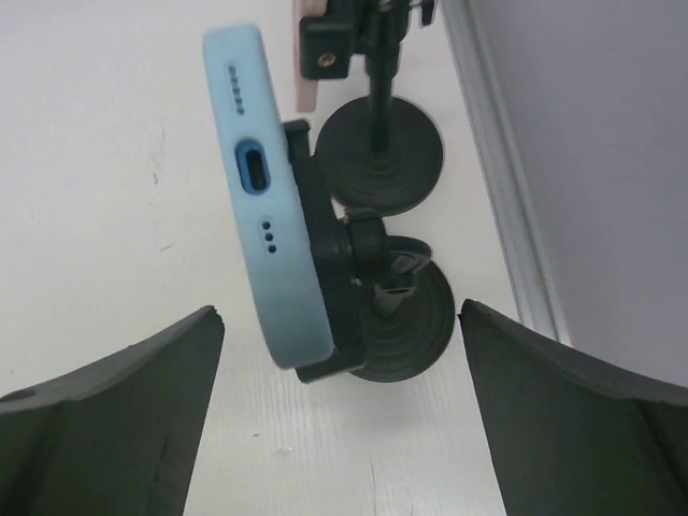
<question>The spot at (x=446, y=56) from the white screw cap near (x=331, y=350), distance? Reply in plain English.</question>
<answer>There isn't a white screw cap in this view.</answer>
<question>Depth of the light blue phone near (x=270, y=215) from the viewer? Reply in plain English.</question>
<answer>Roughly 121 millimetres.</answer>
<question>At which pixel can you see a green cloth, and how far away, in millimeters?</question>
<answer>The camera can't see the green cloth from here.</answer>
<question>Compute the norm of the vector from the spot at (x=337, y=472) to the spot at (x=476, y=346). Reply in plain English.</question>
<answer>My estimate is 229 millimetres.</answer>
